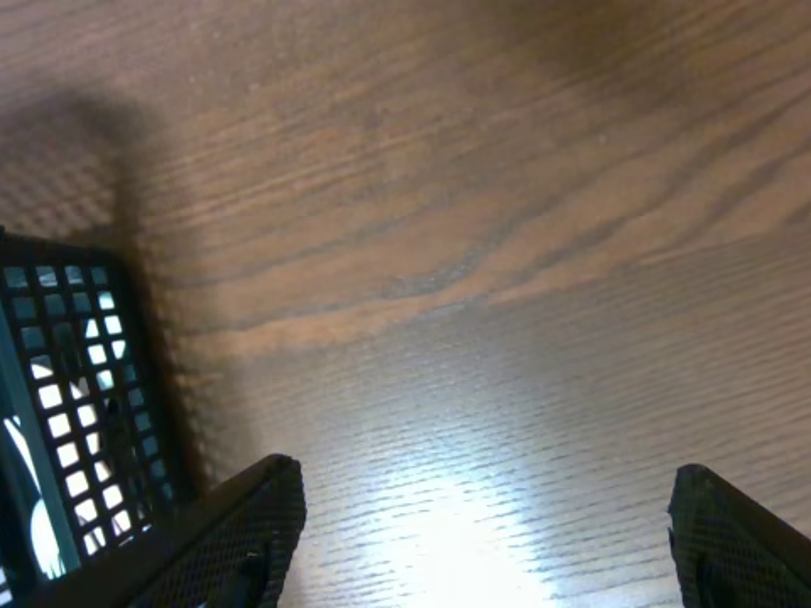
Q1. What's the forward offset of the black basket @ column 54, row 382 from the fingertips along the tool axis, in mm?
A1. ~111 mm.

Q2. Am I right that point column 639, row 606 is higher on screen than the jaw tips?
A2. No.

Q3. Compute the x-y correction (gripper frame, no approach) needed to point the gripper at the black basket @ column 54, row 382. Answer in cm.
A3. Left 17.2 cm / down 4.8 cm.

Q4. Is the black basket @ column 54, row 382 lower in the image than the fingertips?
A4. No.

